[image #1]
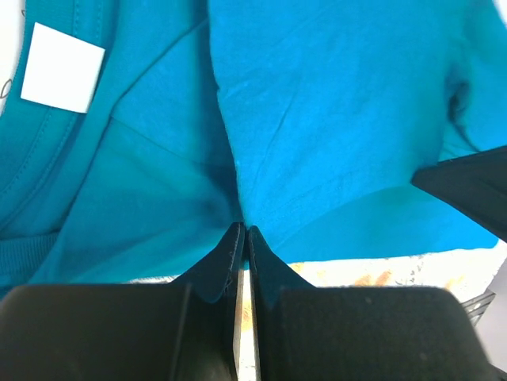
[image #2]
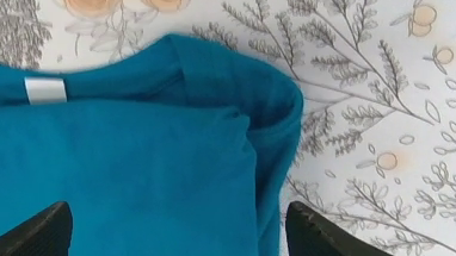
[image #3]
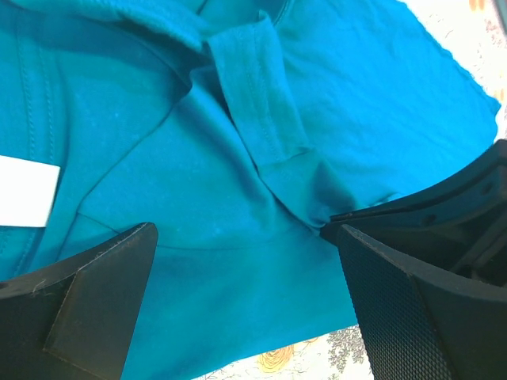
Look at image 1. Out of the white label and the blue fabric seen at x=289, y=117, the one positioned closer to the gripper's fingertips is the blue fabric.
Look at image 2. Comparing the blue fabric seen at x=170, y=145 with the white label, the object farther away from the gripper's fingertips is the white label.
